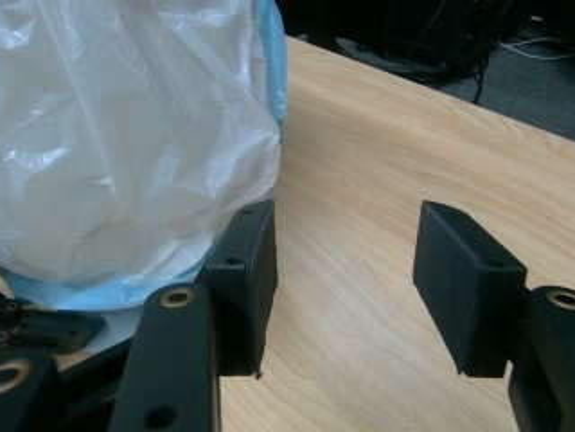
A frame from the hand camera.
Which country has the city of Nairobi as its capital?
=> Kenya
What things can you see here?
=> A plastic bag, a blue object, black gripper fingers, a table and cables
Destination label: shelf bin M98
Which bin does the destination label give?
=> M98
For this image, determine the depth of the surface at (545, 204).
=> about 32.3 centimetres
Pick the nearer of the bag seen at (97, 135) and the surface at (232, 341).
=> the surface at (232, 341)
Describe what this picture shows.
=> An open black gripper is held over a table, beside a translucent whitish plastic bag with something blue around its edge.
The bag seen at (97, 135) and the surface at (545, 204): distance?
=> about 34.0 centimetres
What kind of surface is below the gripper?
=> It is a light tabletop with a wood grain.
